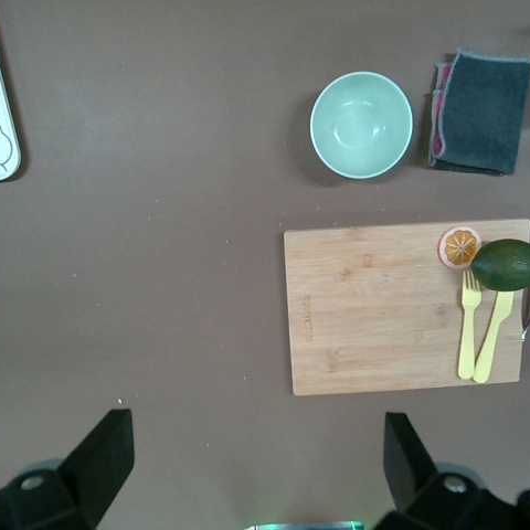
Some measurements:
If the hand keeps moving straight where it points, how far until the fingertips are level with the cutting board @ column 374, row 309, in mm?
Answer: That'd be 421mm.
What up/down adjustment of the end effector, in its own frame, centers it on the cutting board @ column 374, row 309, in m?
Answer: Move the gripper 0.048m down.
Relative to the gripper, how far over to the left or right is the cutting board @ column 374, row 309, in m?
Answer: 0.130m to the right, approximately.
